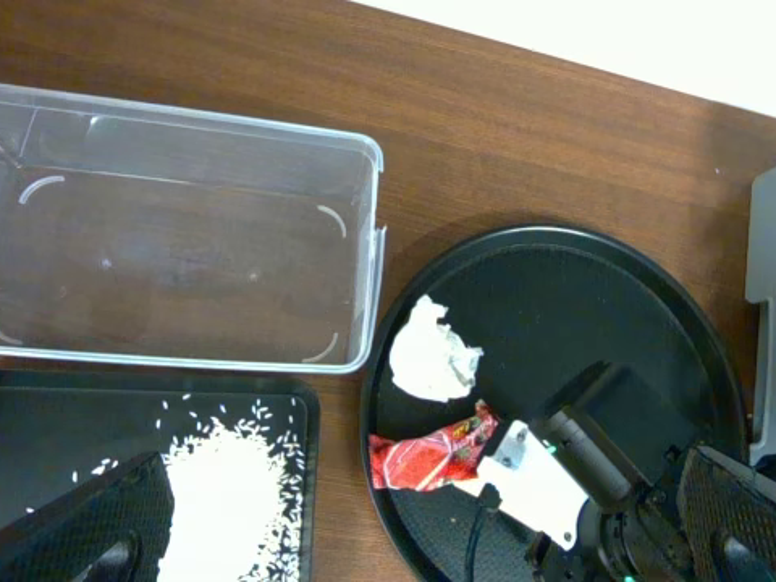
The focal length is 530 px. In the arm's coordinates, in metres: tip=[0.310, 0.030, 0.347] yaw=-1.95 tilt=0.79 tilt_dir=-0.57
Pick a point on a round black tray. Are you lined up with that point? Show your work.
Round black tray: at (563, 301)
Spot straight below the gripper: (345, 463)
Offset right in the image ≈ 0.200 m
Offset up in the image ≈ 0.154 m
Image right, in the arm's axes = (cos(yaw), sin(yaw)) = (cos(-1.95), sin(-1.95)) = (-0.370, -0.929)
Image up, in the arm's axes = (-sin(yaw), cos(yaw)) = (0.929, -0.370)
Move = offset right * image right + offset up * image up = 0.200 * (-0.370, -0.929) + 0.154 * (0.929, -0.370) = (0.069, -0.243) m
Target = tip + move = (0.310, 0.030) + (0.069, -0.243) = (0.379, -0.213) m
Length of the move = sqrt(0.069^2 + (-0.243)^2) = 0.253 m
Lined up (within 0.02 m)? 0.253 >= 0.02, so no
